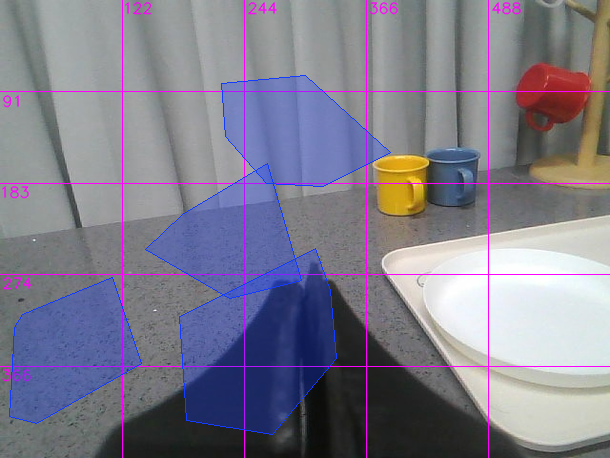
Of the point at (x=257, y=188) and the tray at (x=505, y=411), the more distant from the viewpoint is the point at (x=257, y=188).
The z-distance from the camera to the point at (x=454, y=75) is 30.1 inches.
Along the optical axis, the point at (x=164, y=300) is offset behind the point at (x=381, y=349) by 16.4 inches.
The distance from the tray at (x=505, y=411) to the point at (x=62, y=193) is 25.8 inches.
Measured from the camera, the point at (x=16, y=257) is 25.4 inches away.
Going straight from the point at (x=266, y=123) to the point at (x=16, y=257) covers 15.8 inches.
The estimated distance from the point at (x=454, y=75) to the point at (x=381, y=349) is 29.8 inches.
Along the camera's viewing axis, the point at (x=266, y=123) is 29.1 inches out.
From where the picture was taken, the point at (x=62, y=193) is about 27.9 inches away.
